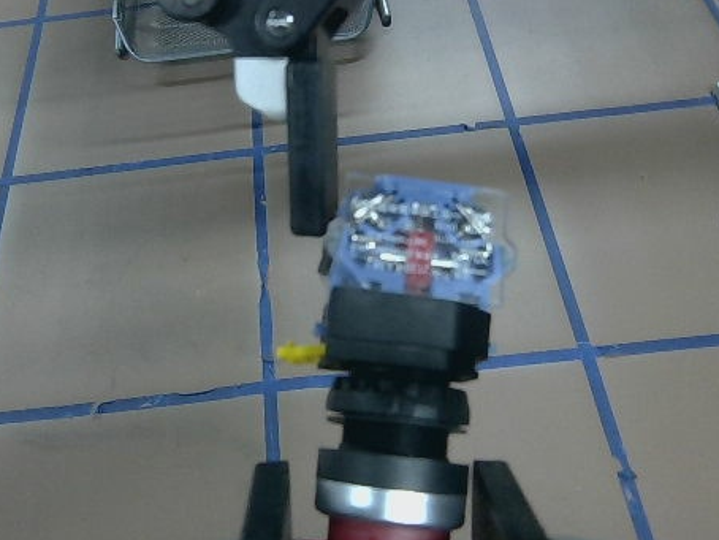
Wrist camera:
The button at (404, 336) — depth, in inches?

I'd say 5.6 in.

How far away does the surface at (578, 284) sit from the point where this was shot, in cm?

About 59.1 cm from the camera.

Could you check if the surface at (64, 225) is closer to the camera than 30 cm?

No

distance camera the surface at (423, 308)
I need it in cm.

The camera is 14.3 cm from the surface at (423, 308).

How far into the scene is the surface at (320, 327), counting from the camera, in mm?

I'd estimate 150 mm.

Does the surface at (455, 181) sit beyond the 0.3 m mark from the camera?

Yes

